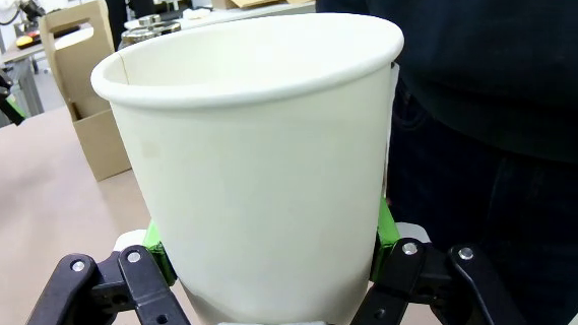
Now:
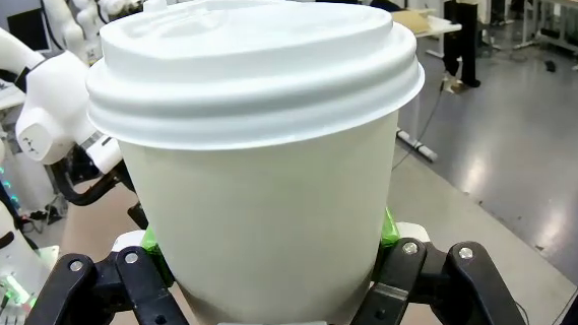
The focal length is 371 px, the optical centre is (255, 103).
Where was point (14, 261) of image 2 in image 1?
out of view
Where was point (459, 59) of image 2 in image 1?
hidden
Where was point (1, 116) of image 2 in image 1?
out of view
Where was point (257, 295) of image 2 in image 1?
moved
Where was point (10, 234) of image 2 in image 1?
out of view
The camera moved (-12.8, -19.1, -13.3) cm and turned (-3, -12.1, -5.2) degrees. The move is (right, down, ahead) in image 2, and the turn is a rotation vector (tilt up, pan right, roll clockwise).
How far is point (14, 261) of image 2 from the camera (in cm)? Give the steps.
Match in image 1: out of view, so can't triangulate
Estimated depth ≈ 65.5 cm
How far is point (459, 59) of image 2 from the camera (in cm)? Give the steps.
Match in image 1: hidden, so can't triangulate
Estimated depth ≈ 312.0 cm
